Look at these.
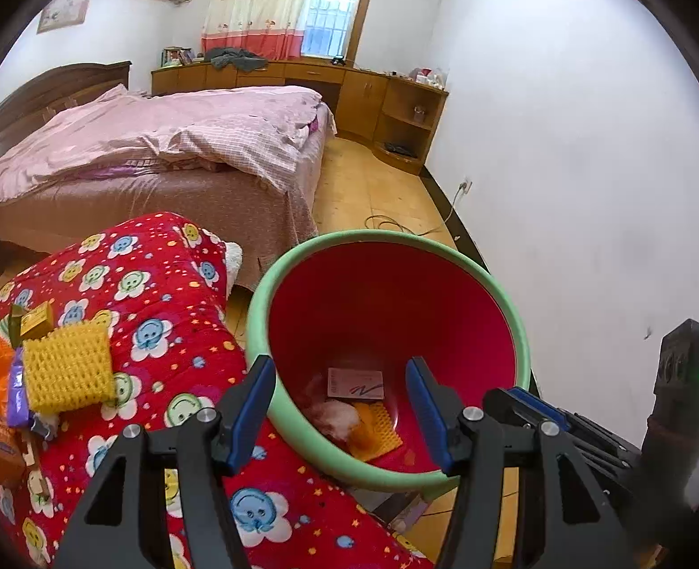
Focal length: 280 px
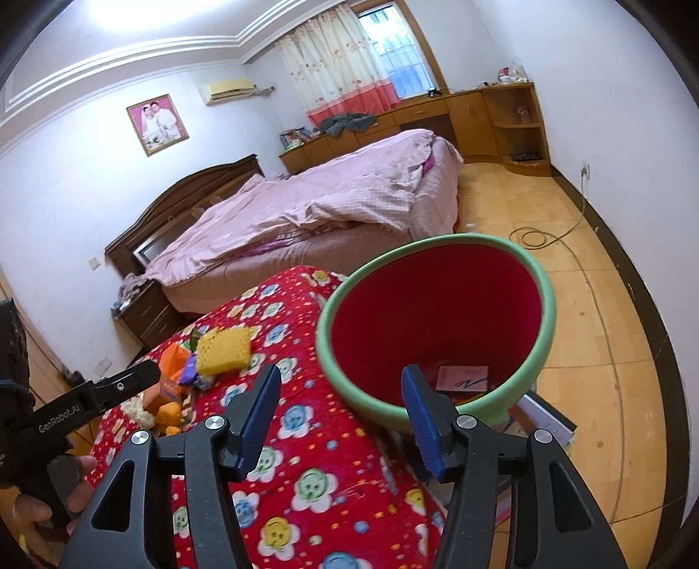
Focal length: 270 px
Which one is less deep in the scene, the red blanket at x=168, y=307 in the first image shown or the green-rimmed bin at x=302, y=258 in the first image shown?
red blanket
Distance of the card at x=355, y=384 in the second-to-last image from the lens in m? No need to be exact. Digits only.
0.4
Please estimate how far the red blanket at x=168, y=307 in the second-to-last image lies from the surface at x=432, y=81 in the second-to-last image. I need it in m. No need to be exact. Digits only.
2.4
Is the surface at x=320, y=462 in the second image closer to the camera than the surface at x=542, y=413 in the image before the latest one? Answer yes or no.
no
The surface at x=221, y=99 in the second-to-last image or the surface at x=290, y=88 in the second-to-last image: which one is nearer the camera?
surface at x=221, y=99 in the second-to-last image
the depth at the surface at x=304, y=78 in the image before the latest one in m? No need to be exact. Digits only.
2.2
